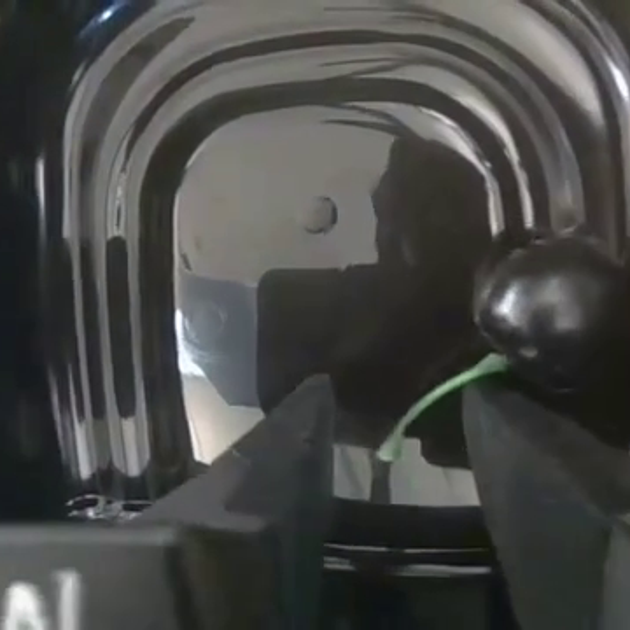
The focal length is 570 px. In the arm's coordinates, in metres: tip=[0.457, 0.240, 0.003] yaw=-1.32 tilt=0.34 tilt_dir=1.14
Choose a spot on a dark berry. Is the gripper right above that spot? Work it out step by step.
Dark berry: pixel (546, 307)
Spot straight below the gripper: (415, 394)
Error right in the image ≈ 0.024 m
Error up in the image ≈ 0.022 m
Image right, in the arm's axes = (cos(yaw), sin(yaw)) = (cos(-1.32), sin(-1.32)) = (0.248, -0.969)
Image up, in the arm's axes = (-sin(yaw), cos(yaw)) = (0.969, 0.248)
Move = error right × image right + error up × image up = 0.024 × (0.248, -0.969) + 0.022 × (0.969, 0.248) = (0.027, -0.018) m
Target = tip + move = (0.457, 0.240) + (0.027, -0.018) = (0.484, 0.222) m
Length of the move = √(0.027² + (-0.018)²) = 0.032 m
Lined up (within 0.02 m)? 0.032 ≥ 0.02, so no
